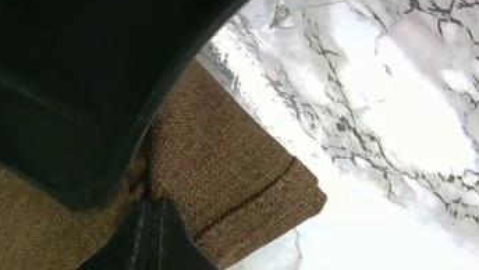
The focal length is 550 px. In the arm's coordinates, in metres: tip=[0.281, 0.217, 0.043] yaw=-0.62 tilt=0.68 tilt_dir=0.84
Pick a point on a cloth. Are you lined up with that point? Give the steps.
Cloth: pixel (240, 191)
Going straight down, the gripper lands at: (150, 181)
Offset right in the picture ≈ 0.023 m
Offset up in the picture ≈ 0.005 m
Picture right, in the arm's axes = (cos(yaw), sin(yaw)) = (cos(-0.62), sin(-0.62)) = (0.814, -0.581)
Picture up, in the arm's axes = (-sin(yaw), cos(yaw)) = (0.581, 0.814)
Move = offset right · picture right + offset up · picture up = 0.023 · (0.814, -0.581) + 0.005 · (0.581, 0.814) = (0.022, -0.009) m
Target = tip + move = (0.281, 0.217) + (0.022, -0.009) = (0.303, 0.208) m
Length of the move = √(0.022² + (-0.009)²) = 0.024 m
Lined up (within 0.02 m)? 0.024 ≥ 0.02, so no
